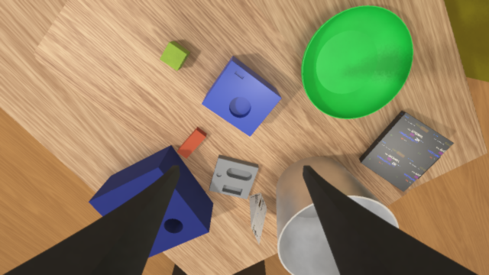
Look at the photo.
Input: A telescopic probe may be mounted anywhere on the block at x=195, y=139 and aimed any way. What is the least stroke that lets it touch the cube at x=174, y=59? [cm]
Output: Roughly 10.4 cm
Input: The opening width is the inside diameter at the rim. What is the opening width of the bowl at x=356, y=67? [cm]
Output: Roughly 15.9 cm
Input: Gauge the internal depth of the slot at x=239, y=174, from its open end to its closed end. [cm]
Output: Roughly 1.3 cm
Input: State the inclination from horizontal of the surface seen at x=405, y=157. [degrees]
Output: Roughly 20 deg
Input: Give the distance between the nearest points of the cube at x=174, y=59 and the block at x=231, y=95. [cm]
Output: Roughly 5.6 cm
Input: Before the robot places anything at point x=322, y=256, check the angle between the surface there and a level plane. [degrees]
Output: Roughly 83 deg
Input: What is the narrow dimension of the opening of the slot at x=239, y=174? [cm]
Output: Roughly 2.1 cm
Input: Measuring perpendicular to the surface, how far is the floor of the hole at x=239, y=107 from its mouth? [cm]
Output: Roughly 1.4 cm
